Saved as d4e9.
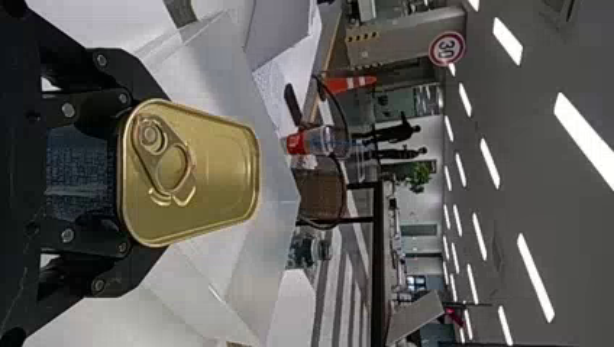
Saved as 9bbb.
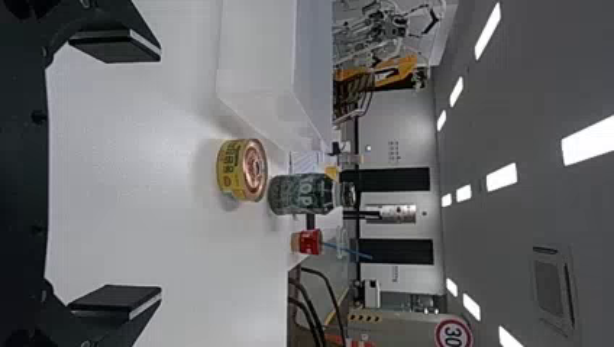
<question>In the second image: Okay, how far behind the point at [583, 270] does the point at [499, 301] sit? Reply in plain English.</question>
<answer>The camera's distance to the point at [499, 301] is greater than its distance to the point at [583, 270] by 1974 mm.</answer>
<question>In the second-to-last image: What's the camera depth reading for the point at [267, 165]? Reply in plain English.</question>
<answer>The depth at the point at [267, 165] is 516 mm.</answer>
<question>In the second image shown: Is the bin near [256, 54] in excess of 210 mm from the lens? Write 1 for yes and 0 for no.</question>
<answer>1</answer>
